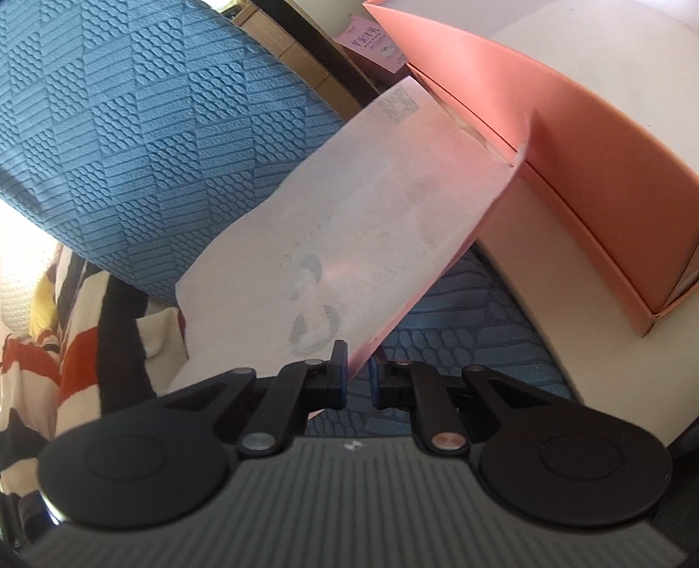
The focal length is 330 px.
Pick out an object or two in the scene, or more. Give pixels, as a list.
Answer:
- pink box [590,184]

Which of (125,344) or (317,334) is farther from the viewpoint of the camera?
(125,344)

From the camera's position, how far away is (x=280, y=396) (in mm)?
76

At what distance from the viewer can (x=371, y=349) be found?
126 mm

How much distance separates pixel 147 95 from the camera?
0.205 metres

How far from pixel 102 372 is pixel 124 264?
139 millimetres

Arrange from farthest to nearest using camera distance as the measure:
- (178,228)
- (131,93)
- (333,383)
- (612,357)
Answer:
(178,228), (131,93), (612,357), (333,383)

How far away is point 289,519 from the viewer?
0.124 feet

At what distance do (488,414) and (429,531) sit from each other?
0.038 m

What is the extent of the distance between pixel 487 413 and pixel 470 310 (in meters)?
0.140

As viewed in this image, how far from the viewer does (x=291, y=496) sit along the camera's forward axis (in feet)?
0.140

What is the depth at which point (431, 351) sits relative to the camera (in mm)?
207

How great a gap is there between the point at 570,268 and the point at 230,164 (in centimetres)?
28.3

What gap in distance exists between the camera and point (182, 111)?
0.225m

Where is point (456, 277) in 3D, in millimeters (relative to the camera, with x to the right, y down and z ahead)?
(68, 1, 217)

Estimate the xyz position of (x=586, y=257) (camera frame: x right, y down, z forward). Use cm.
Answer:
(13.8, -1.1, 16.2)

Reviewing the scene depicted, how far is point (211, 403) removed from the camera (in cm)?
7.6

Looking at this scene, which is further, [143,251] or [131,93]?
[143,251]
